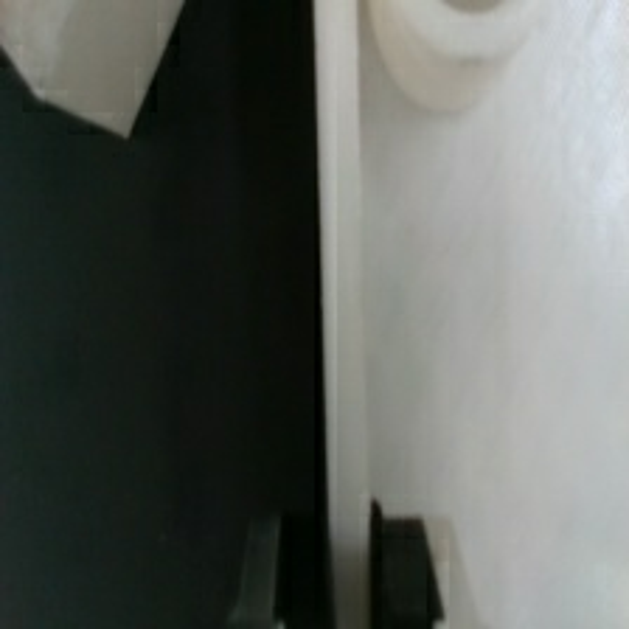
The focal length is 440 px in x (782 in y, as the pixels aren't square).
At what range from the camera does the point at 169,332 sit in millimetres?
106

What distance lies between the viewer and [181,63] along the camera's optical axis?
10.4cm

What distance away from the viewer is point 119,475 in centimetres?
10.9

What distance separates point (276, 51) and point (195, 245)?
0.032 metres

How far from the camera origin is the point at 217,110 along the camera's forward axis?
10.3 cm

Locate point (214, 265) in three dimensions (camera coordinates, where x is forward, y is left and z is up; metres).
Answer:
(0.105, 0.025, 0.006)

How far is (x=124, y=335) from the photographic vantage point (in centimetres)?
10.7

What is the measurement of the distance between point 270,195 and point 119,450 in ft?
0.168

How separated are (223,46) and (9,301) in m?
0.064

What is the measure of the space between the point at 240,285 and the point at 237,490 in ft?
0.091

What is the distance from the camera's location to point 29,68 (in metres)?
0.075

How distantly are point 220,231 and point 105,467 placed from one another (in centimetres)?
4.4

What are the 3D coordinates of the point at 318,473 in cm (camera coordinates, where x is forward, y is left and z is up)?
(10.6, 0.0, -2.2)

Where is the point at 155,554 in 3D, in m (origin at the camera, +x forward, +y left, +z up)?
(0.109, 0.040, -0.034)

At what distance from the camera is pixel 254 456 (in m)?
0.106

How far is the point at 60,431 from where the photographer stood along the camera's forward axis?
110 mm

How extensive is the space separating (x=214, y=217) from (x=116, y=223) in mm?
24

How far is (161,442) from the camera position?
0.108 meters
